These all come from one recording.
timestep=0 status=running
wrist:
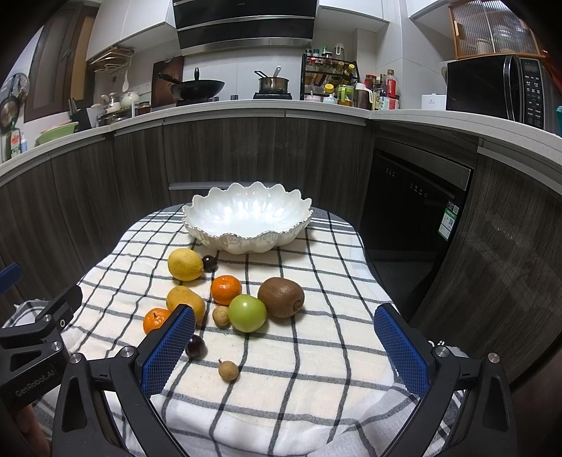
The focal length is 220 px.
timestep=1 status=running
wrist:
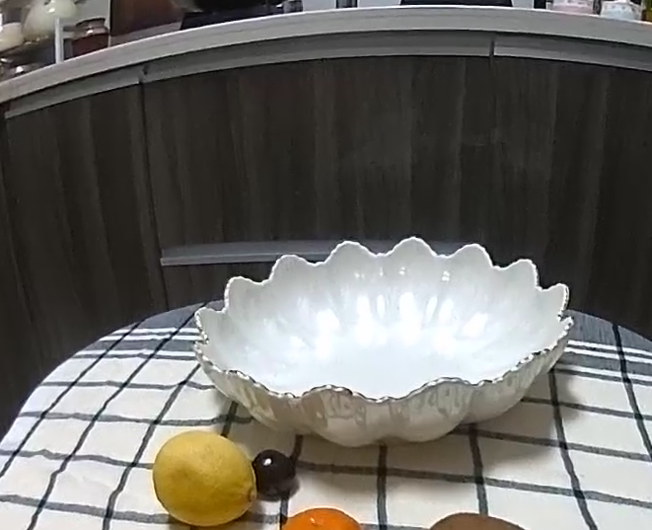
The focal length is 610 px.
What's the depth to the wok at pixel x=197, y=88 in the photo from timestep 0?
87.6cm

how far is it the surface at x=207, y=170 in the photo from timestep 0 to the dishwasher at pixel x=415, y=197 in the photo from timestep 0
87.9cm

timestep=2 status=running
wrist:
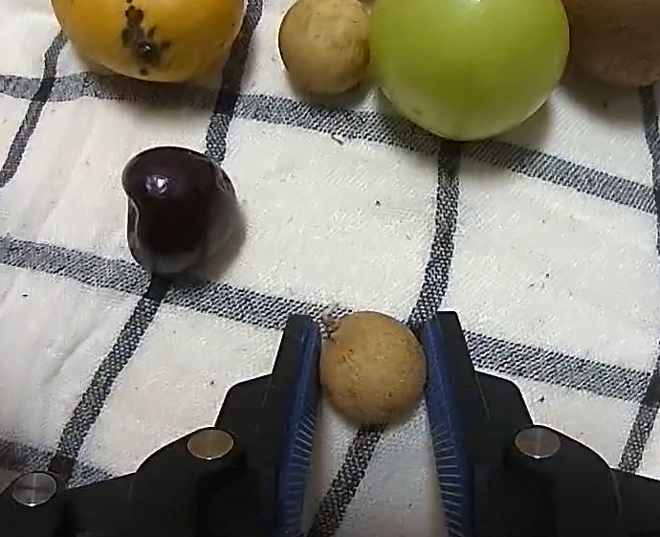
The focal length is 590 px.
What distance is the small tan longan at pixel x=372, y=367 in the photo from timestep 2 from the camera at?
11.5cm

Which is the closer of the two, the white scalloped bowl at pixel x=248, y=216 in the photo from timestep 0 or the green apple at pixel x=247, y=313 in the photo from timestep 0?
The green apple

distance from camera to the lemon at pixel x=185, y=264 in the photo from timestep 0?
31.6cm

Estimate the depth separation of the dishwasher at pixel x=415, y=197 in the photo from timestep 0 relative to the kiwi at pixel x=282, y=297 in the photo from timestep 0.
27.9cm

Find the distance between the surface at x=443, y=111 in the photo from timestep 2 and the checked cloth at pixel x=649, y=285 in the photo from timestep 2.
7.1cm

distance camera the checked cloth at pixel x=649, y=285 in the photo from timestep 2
13.6cm

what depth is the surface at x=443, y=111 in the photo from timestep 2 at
12.7cm

